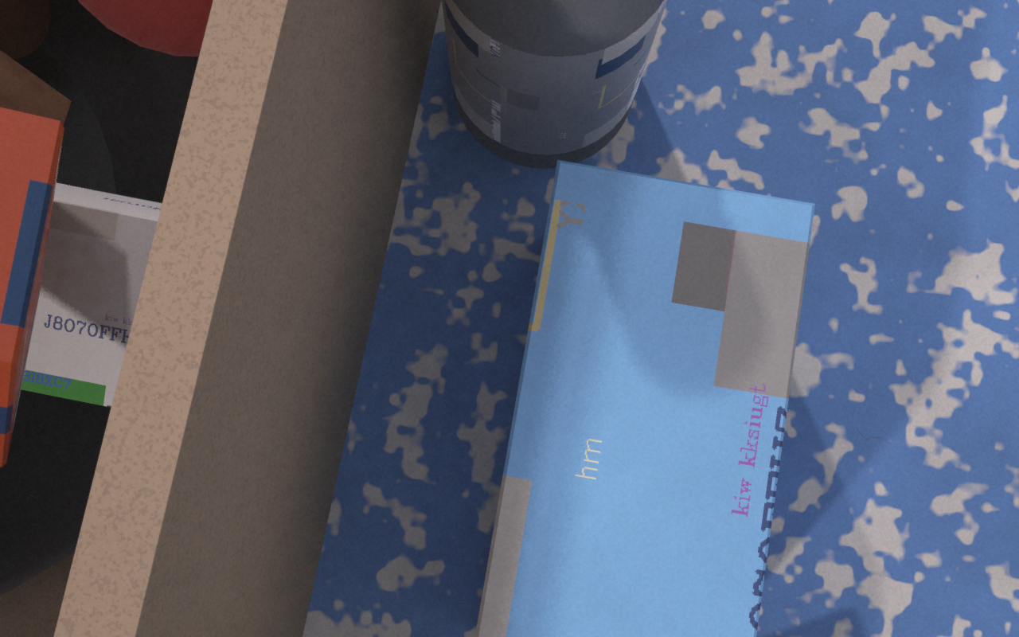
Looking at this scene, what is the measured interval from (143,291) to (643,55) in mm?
163

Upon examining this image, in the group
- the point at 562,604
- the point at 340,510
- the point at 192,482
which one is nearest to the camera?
the point at 192,482

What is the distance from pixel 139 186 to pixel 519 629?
0.181 metres

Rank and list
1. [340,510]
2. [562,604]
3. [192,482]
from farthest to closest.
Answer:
[340,510], [562,604], [192,482]

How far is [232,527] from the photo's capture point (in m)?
0.217

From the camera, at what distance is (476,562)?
1.105 feet

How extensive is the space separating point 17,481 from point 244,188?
0.613 feet

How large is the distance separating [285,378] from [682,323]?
93mm

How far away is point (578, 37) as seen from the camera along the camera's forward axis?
254 mm

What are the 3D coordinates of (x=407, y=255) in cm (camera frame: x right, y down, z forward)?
(-3.1, -1.9, 35.1)

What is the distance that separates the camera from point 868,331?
1.142ft

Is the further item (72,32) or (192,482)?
(72,32)

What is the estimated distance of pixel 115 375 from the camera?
0.279 m

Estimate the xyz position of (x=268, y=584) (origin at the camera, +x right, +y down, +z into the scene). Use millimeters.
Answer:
(-56, 62, 265)

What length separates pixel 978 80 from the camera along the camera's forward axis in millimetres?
361

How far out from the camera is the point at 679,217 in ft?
0.889

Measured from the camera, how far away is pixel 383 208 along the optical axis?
32.7 cm

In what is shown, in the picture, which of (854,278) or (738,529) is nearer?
(738,529)

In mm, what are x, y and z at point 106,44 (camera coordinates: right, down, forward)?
(-123, -84, 348)

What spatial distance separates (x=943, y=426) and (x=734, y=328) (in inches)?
4.48

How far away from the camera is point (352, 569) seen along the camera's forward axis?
336mm

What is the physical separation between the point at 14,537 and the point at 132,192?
0.105 m

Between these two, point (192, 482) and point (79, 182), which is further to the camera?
point (79, 182)
